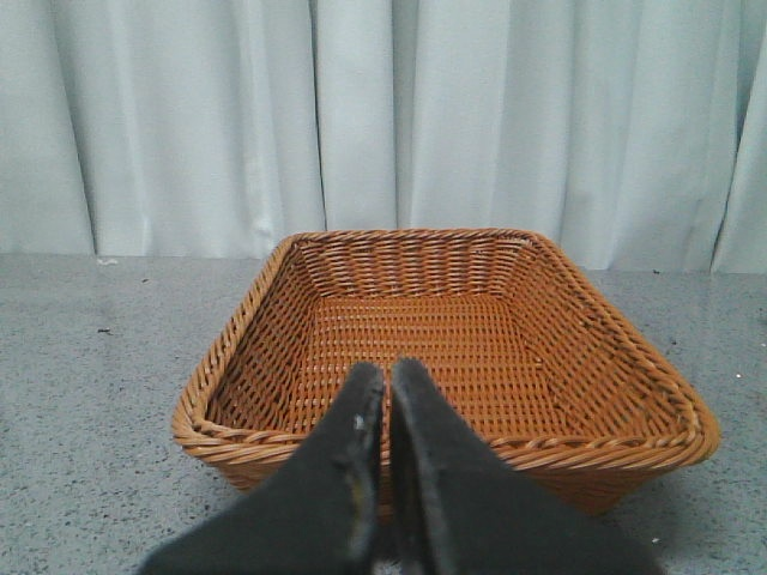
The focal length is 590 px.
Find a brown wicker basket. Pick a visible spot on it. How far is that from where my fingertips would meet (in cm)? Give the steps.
Where the fingertips would meet: pixel (382, 431), depth ~ 11.6 cm
Brown wicker basket: pixel (577, 401), depth ~ 35.5 cm
Forward = object depth - fingertip depth = 35.5 - 11.6 = 23.9 cm
Right of the fingertips ~ 11.6 cm
Down from the fingertips ~ 5.0 cm
Straight-line distance = sqrt(forward**2 + right**2 + down**2) = sqrt(23.9**2 + 11.6**2 + 5.0**2) = 27.0 cm
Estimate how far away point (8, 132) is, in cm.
66.5
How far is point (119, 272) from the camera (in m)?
0.65
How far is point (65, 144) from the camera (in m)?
0.67
